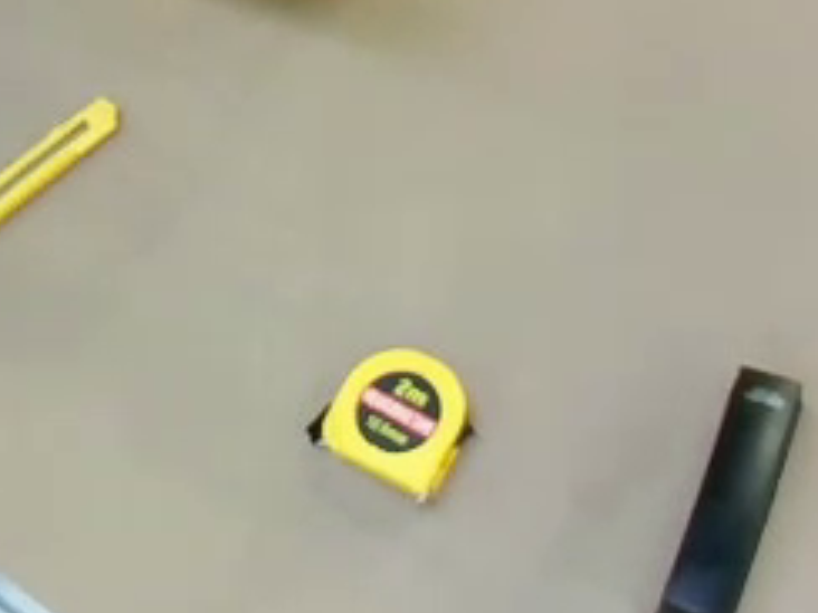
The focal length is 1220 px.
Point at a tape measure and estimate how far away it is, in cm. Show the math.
Pixel: (400, 420)
Endpoints: (343, 385), (461, 448)
Span in pixels = sqrt((461 - 343)**2 + (448 - 385)**2) = 134 px
Physical span ~ 6.1 cm
Distance = focal length * physical span / span in pixels = 1220 * 6.1 / 134 = 55.5 cm
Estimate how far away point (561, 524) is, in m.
0.517
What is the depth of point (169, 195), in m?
0.646
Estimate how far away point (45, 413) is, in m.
0.622
